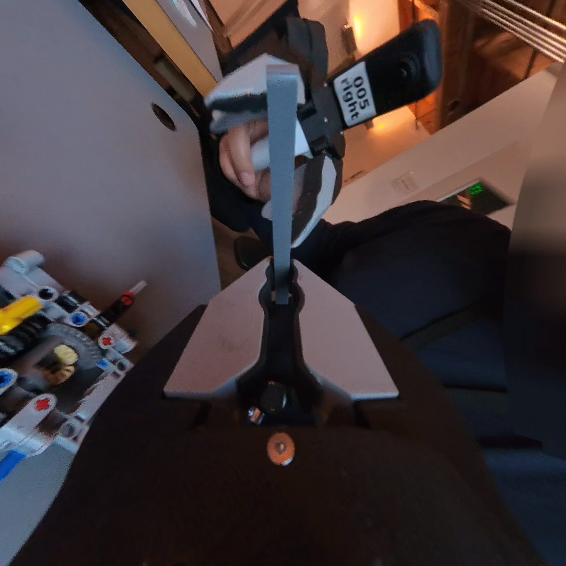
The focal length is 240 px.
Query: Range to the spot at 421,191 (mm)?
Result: I'd estimate 2533 mm.
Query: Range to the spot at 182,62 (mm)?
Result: I'd estimate 328 mm.
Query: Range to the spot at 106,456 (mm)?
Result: I'd estimate 52 mm.
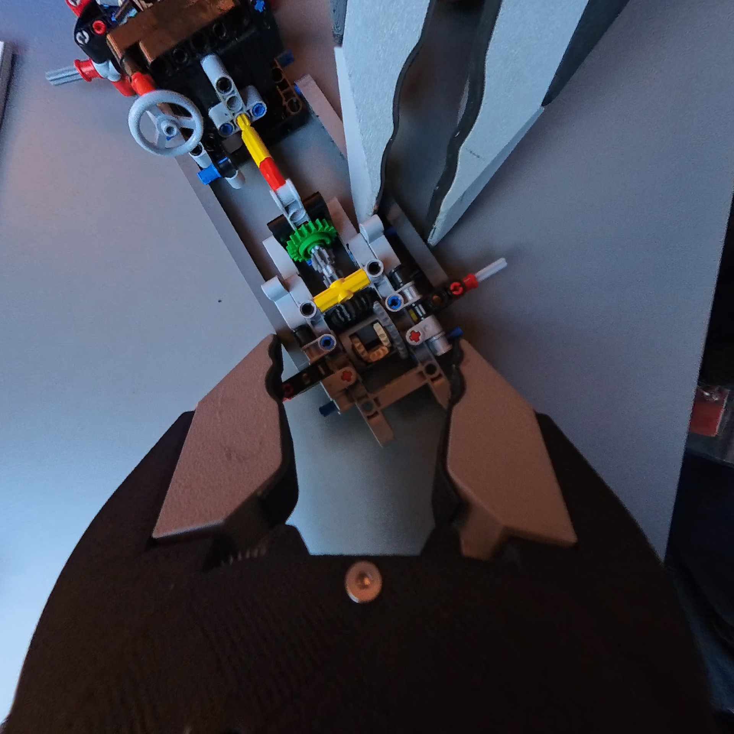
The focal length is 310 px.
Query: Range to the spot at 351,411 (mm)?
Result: I'd estimate 152 mm.
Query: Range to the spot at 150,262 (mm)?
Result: I'd estimate 152 mm.
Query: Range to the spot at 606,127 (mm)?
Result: I'd estimate 154 mm.
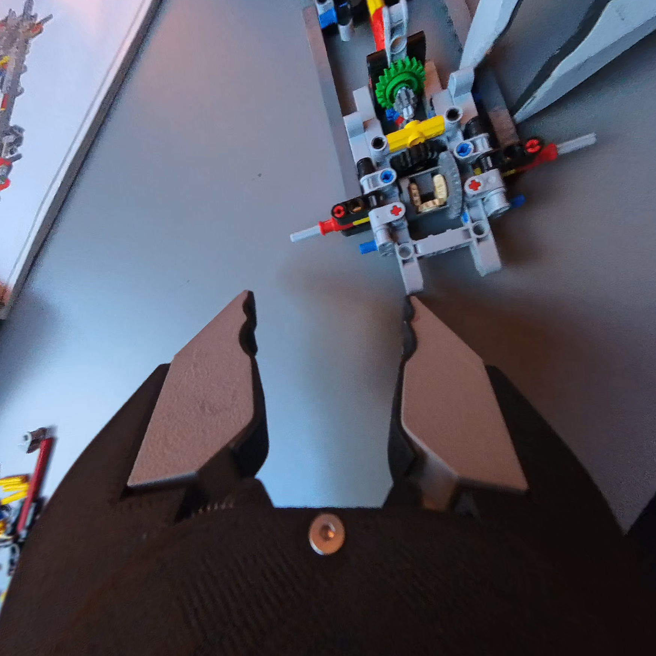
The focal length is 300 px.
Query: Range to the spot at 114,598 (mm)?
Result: I'd estimate 44 mm.
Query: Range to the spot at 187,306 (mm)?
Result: I'd estimate 184 mm.
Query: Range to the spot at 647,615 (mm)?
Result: I'd estimate 45 mm.
